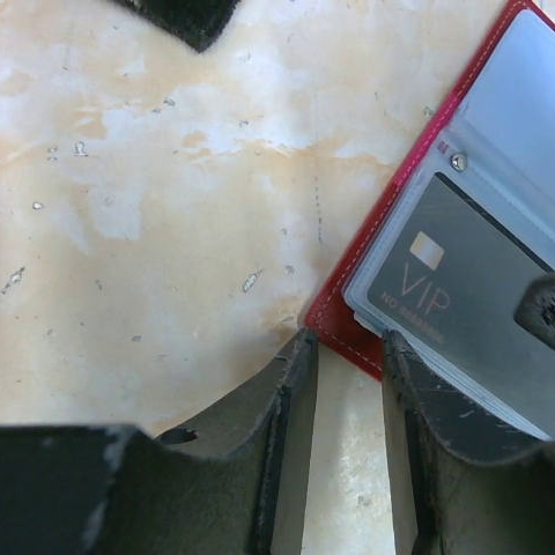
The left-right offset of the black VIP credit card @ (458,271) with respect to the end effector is 0.04 meters right.
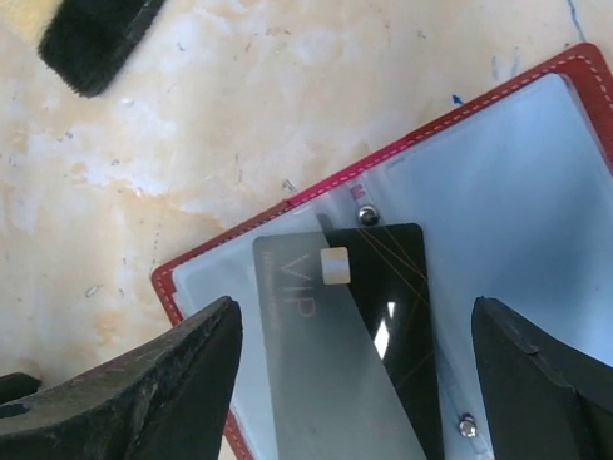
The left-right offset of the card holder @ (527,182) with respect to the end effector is 0.05 meters right.
